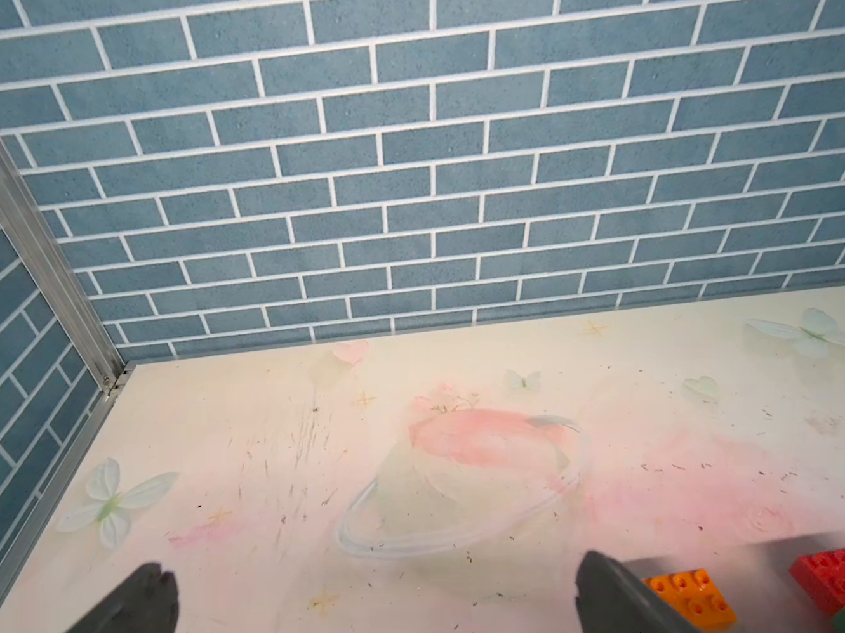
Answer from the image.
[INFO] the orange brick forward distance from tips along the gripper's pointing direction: 5 inches
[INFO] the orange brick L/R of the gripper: Right
